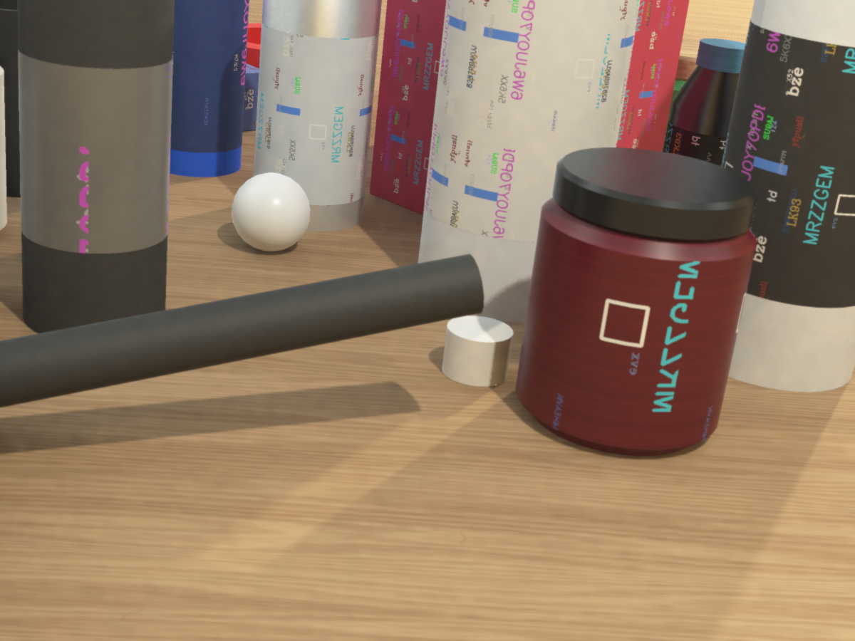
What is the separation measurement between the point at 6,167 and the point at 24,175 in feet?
0.606

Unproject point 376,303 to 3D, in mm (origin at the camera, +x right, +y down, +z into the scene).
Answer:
(-17, -6, 435)

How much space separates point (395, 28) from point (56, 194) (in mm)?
278

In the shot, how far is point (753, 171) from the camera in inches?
21.14

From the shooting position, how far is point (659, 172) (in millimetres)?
482

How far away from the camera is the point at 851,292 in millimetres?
545

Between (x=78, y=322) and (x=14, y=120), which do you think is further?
(x=14, y=120)

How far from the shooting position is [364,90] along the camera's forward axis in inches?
26.57

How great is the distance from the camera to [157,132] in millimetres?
511

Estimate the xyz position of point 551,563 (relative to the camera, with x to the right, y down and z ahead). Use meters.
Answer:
(0.040, 0.078, 0.410)

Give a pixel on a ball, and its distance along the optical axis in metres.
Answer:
(271,211), 0.630 metres

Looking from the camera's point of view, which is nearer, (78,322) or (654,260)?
(654,260)

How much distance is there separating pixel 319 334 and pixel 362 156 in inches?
10.87

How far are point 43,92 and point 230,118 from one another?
27.1cm

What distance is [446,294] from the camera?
0.441m

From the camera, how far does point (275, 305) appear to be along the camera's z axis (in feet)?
1.405

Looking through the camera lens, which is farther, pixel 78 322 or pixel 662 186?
pixel 78 322

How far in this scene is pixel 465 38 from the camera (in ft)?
1.856

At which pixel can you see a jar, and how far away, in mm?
(635, 299), 456 mm
